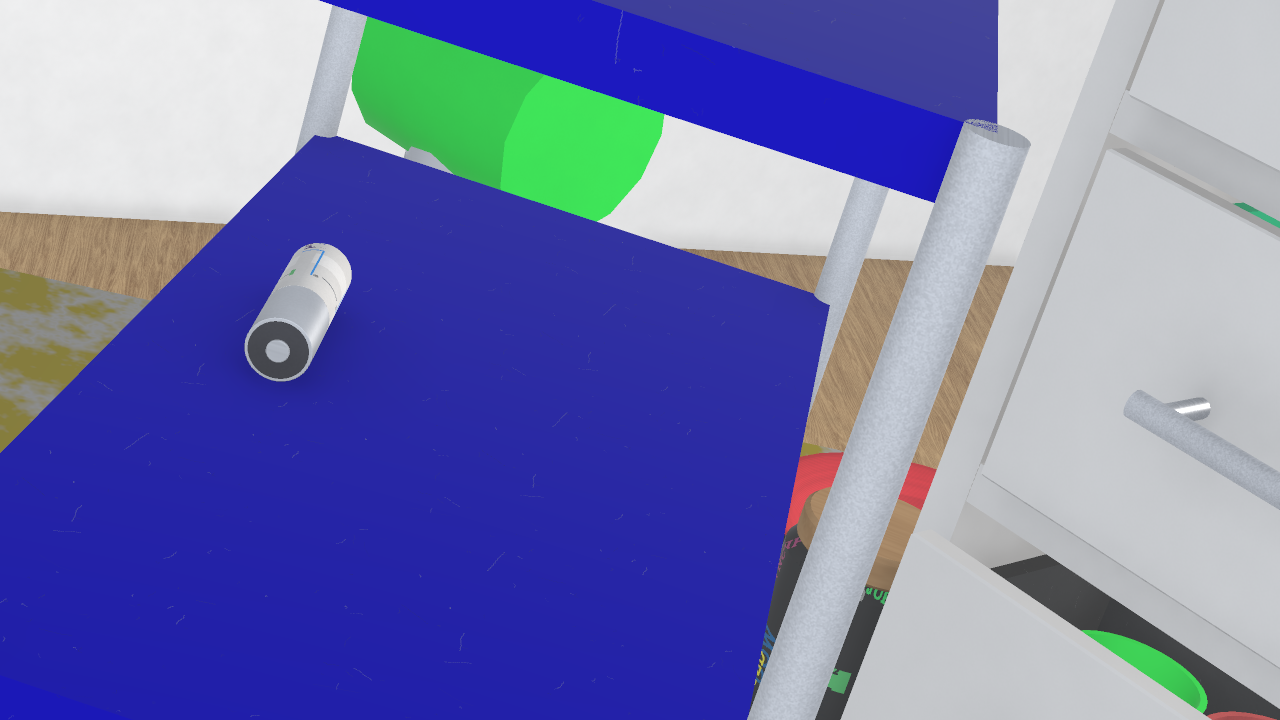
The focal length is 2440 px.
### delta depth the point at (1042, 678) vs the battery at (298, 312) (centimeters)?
The gap is 14.2 cm.

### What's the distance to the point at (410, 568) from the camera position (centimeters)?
Maybe 66.7 cm.

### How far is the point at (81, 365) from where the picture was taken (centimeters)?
120.6 cm, roughly.

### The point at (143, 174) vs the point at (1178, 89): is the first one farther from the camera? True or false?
true

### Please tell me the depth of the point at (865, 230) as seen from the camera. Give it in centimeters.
94.4 cm from the camera.

